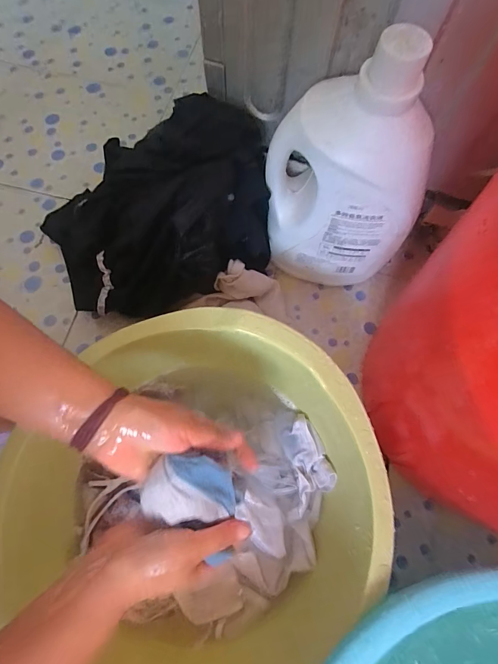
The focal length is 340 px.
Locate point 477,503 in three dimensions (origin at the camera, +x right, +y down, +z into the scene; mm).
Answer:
(199, 149, 300)

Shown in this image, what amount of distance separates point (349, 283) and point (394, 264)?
9.8 cm

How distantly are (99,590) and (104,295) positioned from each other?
14.11 inches

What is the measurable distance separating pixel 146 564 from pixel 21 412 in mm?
151

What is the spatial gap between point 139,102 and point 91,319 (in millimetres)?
480

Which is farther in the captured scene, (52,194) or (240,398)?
(52,194)

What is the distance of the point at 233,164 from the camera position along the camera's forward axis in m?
0.449

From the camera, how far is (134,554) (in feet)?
0.870

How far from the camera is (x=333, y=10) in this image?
0.357 meters

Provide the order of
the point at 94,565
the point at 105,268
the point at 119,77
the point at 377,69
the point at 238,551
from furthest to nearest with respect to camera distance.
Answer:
the point at 119,77 > the point at 105,268 > the point at 238,551 > the point at 377,69 > the point at 94,565

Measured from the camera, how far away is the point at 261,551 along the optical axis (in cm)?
40.9

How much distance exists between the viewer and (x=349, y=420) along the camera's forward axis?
359mm

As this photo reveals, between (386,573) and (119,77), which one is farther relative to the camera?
(119,77)

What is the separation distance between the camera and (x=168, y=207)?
0.440 metres

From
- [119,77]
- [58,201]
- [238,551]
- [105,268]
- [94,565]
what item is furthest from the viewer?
[119,77]

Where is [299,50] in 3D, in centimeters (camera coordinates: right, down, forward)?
(5.8, -32.6, 39.9)

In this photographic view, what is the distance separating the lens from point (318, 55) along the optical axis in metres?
0.393

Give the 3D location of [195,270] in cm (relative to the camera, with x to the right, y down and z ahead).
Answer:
(-7.7, -8.9, 49.9)

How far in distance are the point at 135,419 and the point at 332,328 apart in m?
0.372

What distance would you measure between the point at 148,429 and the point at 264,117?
450 mm

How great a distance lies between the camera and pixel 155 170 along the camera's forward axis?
17.62 inches

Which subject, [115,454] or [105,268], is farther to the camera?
[105,268]

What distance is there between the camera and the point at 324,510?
48.6 cm
